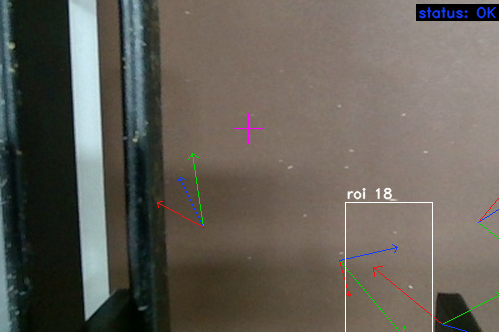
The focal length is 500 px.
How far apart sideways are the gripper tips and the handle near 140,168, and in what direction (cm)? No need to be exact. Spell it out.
four centimetres to the left
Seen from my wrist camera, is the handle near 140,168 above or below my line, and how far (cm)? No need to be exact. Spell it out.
six centimetres up
